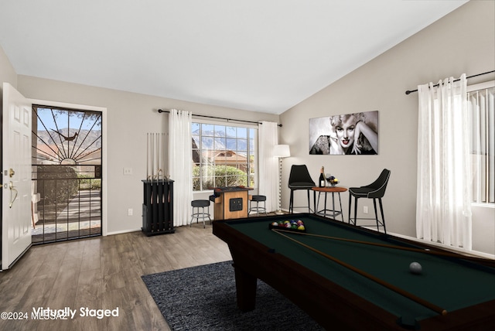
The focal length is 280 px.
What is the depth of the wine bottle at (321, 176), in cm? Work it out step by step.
Endpoints: (322, 166), (321, 187)
True size ~ 36.3 cm
Apparent size = sqrt((322 - 321)**2 + (187 - 166)**2) = 21 px
Distance from the camera = focal length * true size / apparent size = 280 * 36.3 / 21 = 484.0 cm
